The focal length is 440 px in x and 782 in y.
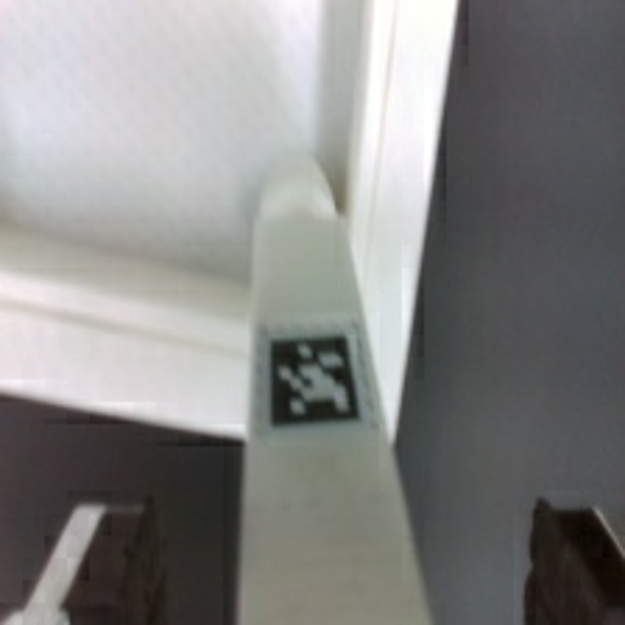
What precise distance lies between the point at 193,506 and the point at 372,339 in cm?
11.2

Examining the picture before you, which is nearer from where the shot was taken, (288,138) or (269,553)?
(269,553)

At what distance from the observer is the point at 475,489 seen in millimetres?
235

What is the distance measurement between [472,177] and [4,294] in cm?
19.3

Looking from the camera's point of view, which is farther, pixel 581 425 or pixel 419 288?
pixel 581 425

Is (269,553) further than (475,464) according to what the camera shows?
No

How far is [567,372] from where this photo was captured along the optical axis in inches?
8.76

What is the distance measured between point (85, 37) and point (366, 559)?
0.160 metres

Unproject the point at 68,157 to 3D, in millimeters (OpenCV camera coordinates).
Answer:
(-102, -35, 182)

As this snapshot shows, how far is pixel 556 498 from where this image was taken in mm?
239

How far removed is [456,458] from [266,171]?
12.9cm

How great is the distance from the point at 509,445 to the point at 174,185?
0.590 ft

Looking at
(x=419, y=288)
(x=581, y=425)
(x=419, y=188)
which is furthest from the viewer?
(x=581, y=425)

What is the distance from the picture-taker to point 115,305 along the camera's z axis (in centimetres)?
17.1

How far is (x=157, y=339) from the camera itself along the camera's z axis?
0.174m

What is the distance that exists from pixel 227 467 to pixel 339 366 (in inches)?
5.24

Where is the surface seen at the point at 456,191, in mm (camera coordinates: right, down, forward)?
(62, -29, 198)

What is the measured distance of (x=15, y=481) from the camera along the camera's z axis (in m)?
0.220

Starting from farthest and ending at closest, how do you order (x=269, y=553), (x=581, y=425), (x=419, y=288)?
(x=581, y=425), (x=419, y=288), (x=269, y=553)

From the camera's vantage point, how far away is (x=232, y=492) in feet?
0.749

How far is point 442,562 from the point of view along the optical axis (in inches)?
9.62

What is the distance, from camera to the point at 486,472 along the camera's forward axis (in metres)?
0.233

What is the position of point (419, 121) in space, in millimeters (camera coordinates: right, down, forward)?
(38, -38, 161)
